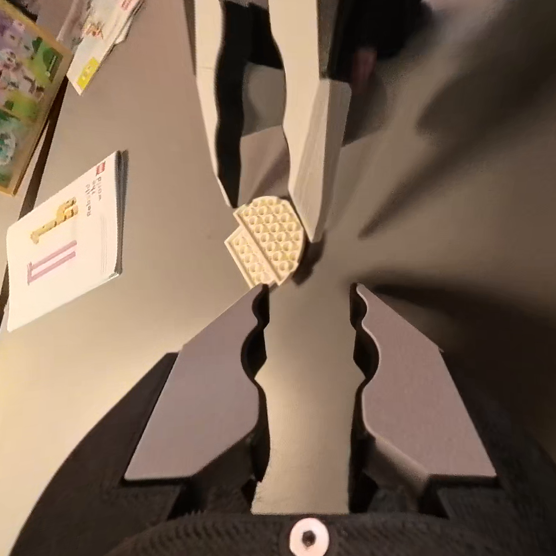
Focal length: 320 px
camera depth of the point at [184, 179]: 0.269 m
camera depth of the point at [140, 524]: 0.053 m
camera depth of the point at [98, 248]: 0.301 m
